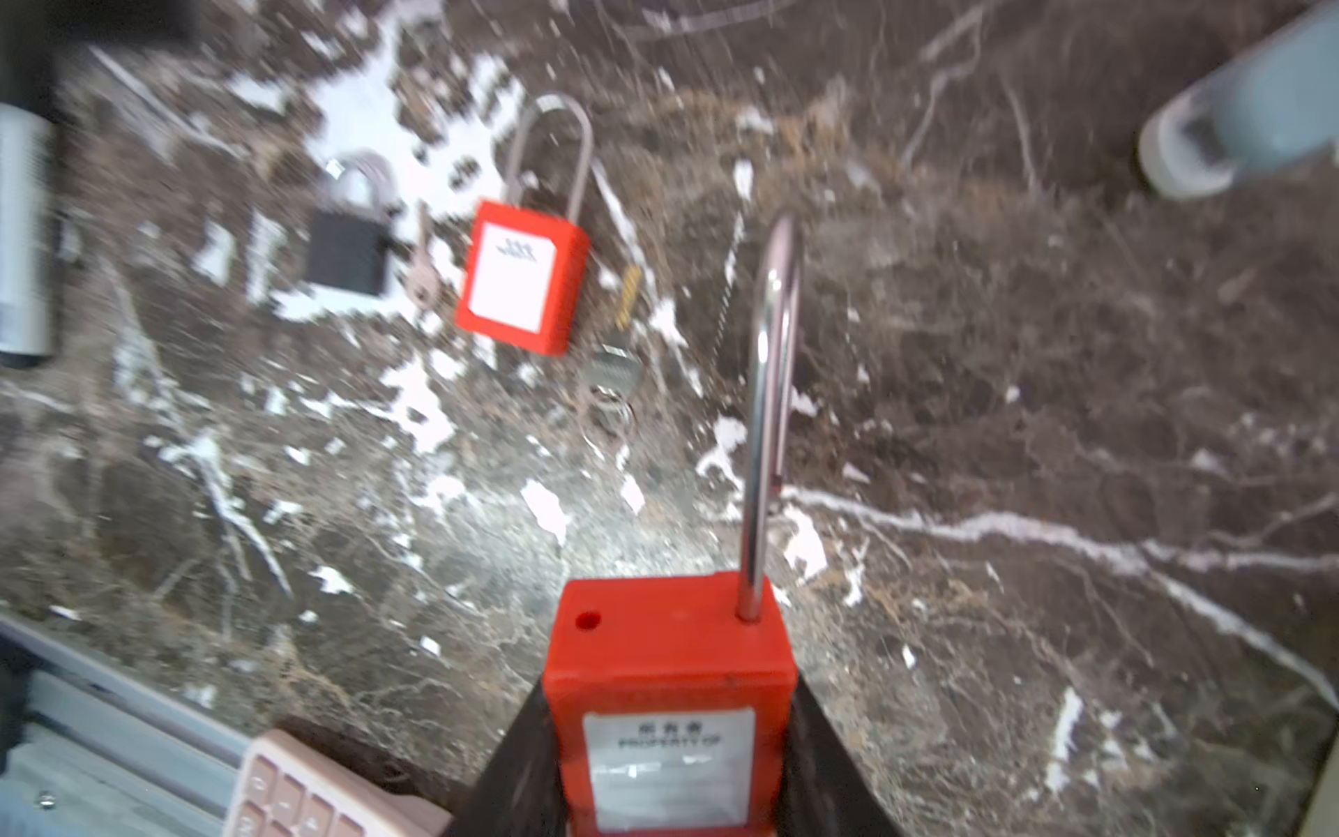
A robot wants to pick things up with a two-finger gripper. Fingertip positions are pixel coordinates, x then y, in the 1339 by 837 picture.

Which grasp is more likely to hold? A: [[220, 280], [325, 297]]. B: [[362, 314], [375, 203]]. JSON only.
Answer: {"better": "B", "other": "finger_hits_object"}

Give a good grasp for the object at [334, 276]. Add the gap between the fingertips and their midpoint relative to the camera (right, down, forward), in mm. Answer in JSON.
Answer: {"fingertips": [[299, 246], [411, 268]], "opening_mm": 53, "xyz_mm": [-131, -65, 198]}

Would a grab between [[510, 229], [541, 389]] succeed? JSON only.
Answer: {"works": false, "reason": "finger_hits_object"}

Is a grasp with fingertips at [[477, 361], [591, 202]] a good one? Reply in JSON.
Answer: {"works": true}

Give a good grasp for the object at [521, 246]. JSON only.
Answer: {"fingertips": [[462, 264], [603, 305]]}

